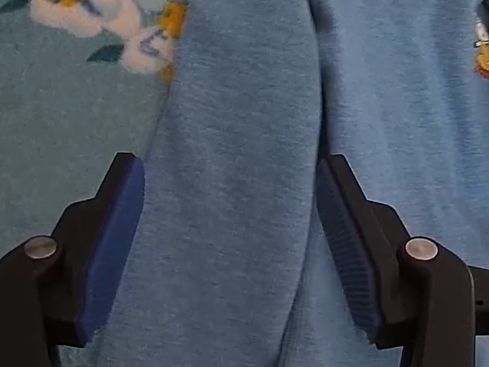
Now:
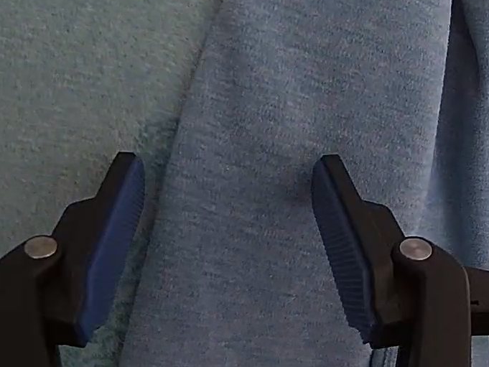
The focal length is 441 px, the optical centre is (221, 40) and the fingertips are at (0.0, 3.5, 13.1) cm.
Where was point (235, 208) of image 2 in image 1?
[178, 224]
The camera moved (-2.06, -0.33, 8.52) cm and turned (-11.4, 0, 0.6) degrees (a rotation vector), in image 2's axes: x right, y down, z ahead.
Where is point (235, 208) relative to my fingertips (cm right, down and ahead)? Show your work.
In image 1: (178, 224)
Lens distortion: too large to triangulate
Depth ≈ 11.6 cm
Right of the camera ≈ 0.4 cm
Down from the camera ≈ 4.6 cm
Offset = (right, down, depth) − fingertips = (0.4, 4.6, 11.6) − (0.0, 3.5, 13.1) = (0.4, 1.1, -1.5) cm
Between the fingers? yes
